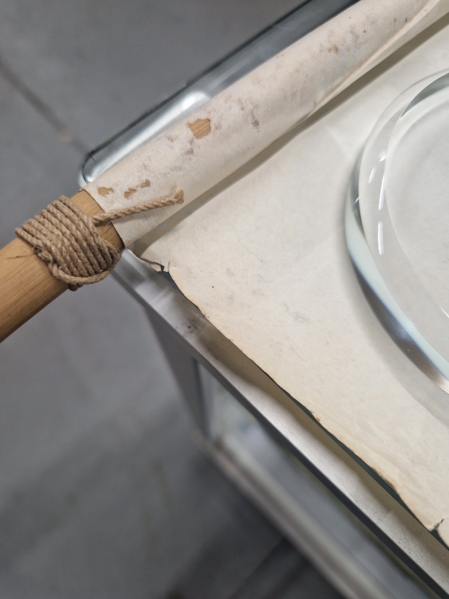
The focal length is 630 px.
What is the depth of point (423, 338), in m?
0.329
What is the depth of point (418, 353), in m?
0.331
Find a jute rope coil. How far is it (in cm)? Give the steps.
Position in the image: (79, 240)
Edge pixels: (35, 250), (183, 200)
Span in pixels = sqrt((183 - 35)^2 + (250 - 200)^2) = 156 px
Physical span: about 8.0 cm
Depth = focal length * physical span / span in pixels = 630 * 8.0 / 156 = 32.3 cm
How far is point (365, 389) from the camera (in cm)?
33.1
